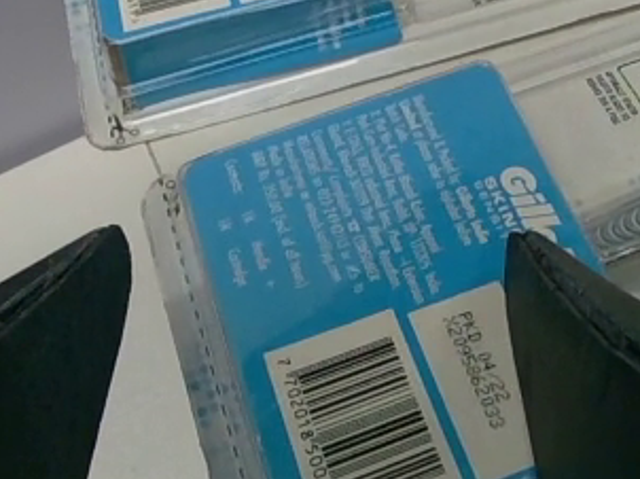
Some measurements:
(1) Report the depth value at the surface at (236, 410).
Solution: 16 centimetres.
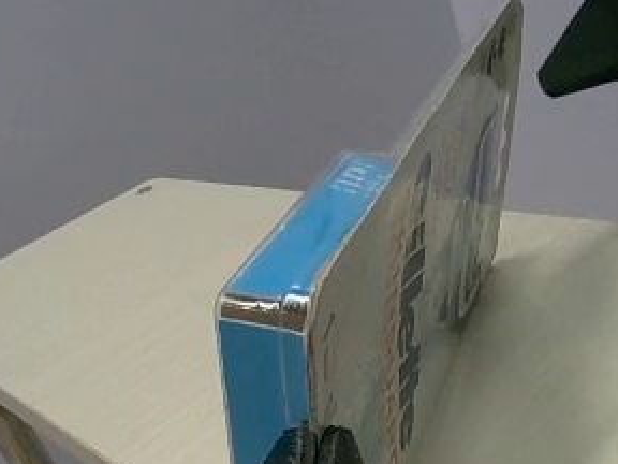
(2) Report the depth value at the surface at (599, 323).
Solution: 27 centimetres.
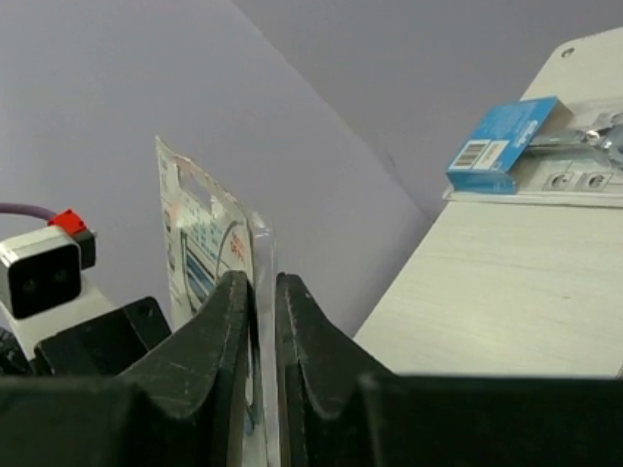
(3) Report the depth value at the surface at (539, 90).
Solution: 52 centimetres.
